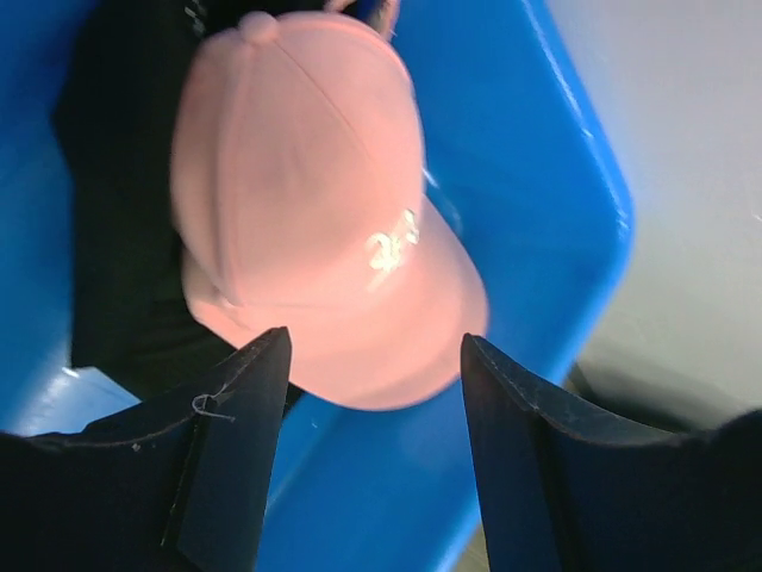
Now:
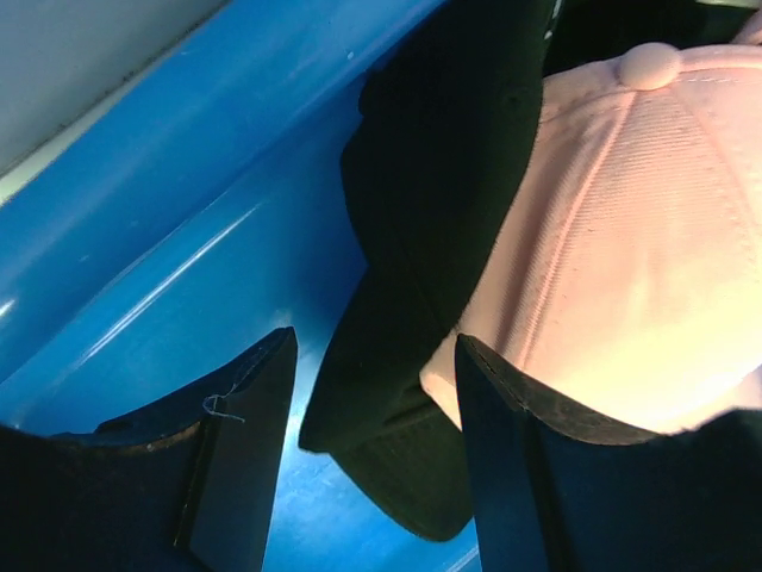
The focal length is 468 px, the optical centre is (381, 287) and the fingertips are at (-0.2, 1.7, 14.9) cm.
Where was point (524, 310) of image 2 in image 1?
[223, 221]
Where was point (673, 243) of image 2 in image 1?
[303, 141]
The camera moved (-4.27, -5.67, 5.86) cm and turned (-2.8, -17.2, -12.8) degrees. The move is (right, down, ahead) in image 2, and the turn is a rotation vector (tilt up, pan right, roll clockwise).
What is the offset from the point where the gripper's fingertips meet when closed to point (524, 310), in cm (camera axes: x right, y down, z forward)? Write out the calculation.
Match in image 1: (223, 221)
Lens distortion: small
Without the rotation = (223, 221) rotated by (2.8, 17.2, 12.8) degrees = (387, 184)
Disparity in x = 387 − 524 = -137 px
Pixels from centre = 387 − 381 = 6 px
Depth = (focal length × move right − pixels from centre × move ahead) ÷ disparity = (468 × (-4.27) − 6 × 5.86) ÷ (-137) = (-1998.36 − 35.16) ÷ (-137) = -2033.52 ÷ (-137) = 14.8 cm
Right of the camera = (x − centre x) × depth ÷ focal length = (524 − 381) × 14.8 ÷ 468 = 4.5 cm
Down from the camera = (y − centre y) × depth ÷ focal length = (310 − 287) × 14.8 ÷ 468 = 0.7 cm
From the fingertips = (right, down, depth) − fingertips = (4.5, 0.7, 14.8) − (-0.2, 1.7, 14.9) = (4.7, -1.0, -0.1) cm
Between the fingers? maybe
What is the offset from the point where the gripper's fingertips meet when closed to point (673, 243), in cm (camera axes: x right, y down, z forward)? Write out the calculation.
Match in image 1: (303, 141)
Lens distortion: small
Without the rotation = (303, 141) rotated by (2.8, 17.2, 12.8) degrees = (481, 116)
Disparity in x = 481 − 673 = -192 px
Pixels from centre = 481 − 381 = 100 px
Depth = (focal length × move right − pixels from centre × move ahead) ÷ disparity = (468 × (-4.27) − 100 × 5.86) ÷ (-192) = (-1998.36 − 586) ÷ (-192) = -2584.36 ÷ (-192) = 13.5 cm
Right of the camera ≈ 8.6 cm
Down from the camera ≈ -1.3 cm
From the fingertips = (right, down, depth) − fingertips = (8.6, -1.3, 13.5) − (-0.2, 1.7, 14.9) = (8.8, -3.0, -1.4) cm
Between the fingers? no
